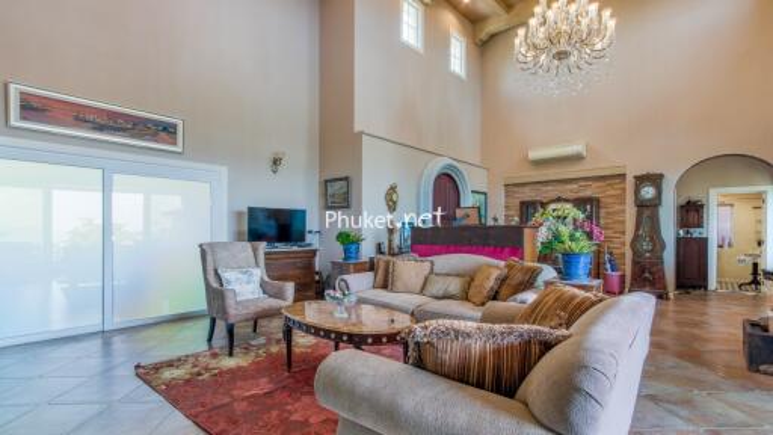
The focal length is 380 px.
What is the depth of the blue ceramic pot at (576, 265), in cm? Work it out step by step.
Endpoints: (562, 267), (591, 267)
Physical size ≈ 21.9 cm
Size in pixels = 591 − 562 = 29 px
Distance = focal length × physical size / size in pixels = 380 × 21.9 / 29 = 287.0 cm
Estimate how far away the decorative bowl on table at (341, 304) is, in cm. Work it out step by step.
Endpoints: (325, 298), (357, 298)
Physical size ≈ 26.6 cm
Size in pixels = 357 − 325 = 32 px
Distance = focal length × physical size / size in pixels = 380 × 26.6 / 32 = 315.9 cm
